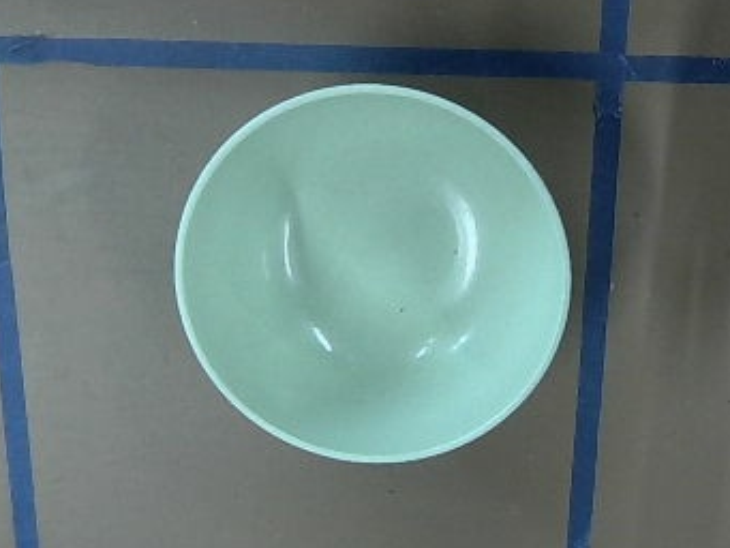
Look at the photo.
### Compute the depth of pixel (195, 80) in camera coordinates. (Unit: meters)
0.379 m or so.

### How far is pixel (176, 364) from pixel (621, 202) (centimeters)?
About 19.0 cm, straight-line.

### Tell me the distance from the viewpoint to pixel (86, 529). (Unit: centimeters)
Pixel (86, 529) sits about 44.2 cm away.

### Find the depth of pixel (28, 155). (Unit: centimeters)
39.6 cm.

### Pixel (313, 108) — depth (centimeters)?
Looks like 33.2 cm.

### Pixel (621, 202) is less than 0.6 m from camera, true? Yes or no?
Yes

